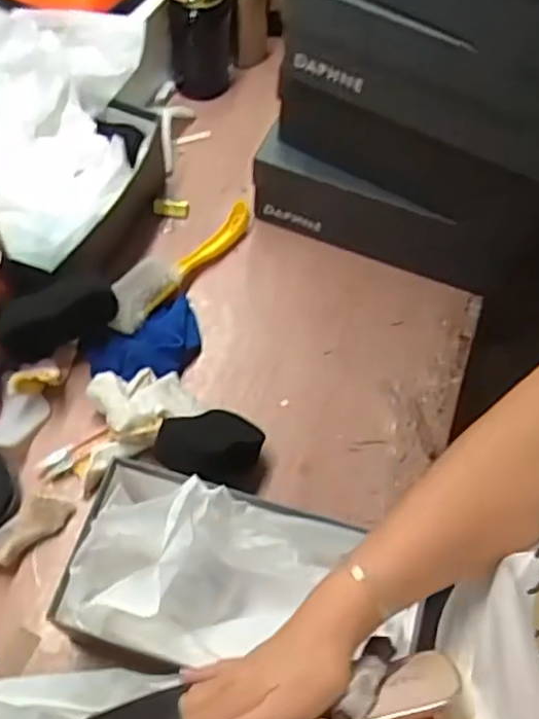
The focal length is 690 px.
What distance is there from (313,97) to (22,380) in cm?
41.3

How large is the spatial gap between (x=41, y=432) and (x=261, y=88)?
0.56m

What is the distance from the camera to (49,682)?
49.9 cm

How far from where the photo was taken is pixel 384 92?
69.2cm

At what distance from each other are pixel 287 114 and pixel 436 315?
27.2 cm

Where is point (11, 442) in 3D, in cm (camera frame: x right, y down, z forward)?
(-26.1, 8.7, 66.8)

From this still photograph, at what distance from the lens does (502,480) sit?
1.345 ft

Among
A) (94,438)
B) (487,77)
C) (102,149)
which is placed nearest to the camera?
(487,77)

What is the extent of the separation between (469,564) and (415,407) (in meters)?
0.33

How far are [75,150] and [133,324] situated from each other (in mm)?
206

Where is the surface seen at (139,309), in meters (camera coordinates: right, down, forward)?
(-0.146, -0.050, 0.759)

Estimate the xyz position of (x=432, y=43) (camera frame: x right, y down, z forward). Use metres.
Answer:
(0.133, -0.259, 0.641)

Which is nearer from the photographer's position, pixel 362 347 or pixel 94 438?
pixel 94 438

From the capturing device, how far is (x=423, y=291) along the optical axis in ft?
2.72

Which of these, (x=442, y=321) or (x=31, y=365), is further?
(x=442, y=321)

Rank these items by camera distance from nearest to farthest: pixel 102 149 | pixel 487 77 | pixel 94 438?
1. pixel 487 77
2. pixel 94 438
3. pixel 102 149

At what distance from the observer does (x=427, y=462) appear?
2.334 feet

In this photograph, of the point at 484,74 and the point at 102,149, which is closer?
the point at 484,74

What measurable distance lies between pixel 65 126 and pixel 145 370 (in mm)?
292

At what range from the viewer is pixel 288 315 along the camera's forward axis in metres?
0.81

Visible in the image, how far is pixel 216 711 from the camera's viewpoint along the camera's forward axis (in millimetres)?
387

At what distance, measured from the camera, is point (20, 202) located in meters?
0.77

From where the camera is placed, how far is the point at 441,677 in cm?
39.8
